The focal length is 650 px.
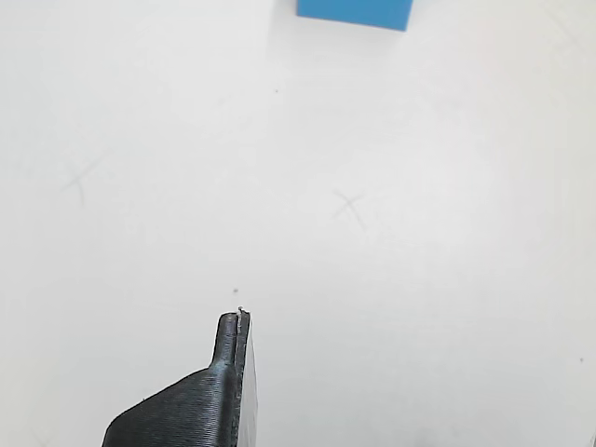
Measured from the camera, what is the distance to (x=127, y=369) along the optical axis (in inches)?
8.20

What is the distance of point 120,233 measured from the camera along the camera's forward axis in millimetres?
227

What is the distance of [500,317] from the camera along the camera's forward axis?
22.5cm

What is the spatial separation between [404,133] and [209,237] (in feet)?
0.286

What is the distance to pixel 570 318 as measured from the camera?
227mm

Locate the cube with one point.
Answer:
(357, 12)

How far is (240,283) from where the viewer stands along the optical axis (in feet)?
0.734

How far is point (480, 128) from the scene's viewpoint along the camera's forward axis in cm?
25.7

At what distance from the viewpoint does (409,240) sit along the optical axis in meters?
0.235

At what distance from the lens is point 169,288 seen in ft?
0.724

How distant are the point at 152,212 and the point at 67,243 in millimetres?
35

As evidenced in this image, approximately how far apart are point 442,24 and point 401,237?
4.32 inches

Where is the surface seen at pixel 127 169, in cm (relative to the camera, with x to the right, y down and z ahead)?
(-7.2, -2.2, 23.8)

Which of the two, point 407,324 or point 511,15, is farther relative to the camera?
point 511,15

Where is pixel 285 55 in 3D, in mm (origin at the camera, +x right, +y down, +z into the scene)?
(-13, -72, 264)

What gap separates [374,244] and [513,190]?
0.063 m
